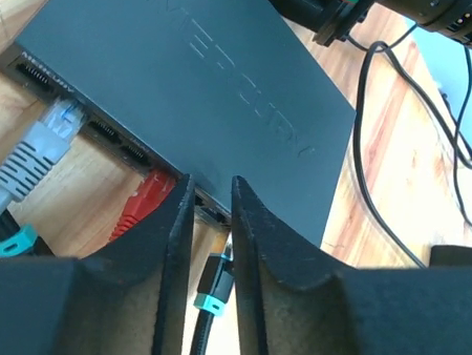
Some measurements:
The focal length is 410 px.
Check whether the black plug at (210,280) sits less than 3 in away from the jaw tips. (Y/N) Y
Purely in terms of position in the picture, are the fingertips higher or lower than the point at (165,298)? higher
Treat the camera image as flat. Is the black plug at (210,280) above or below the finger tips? below
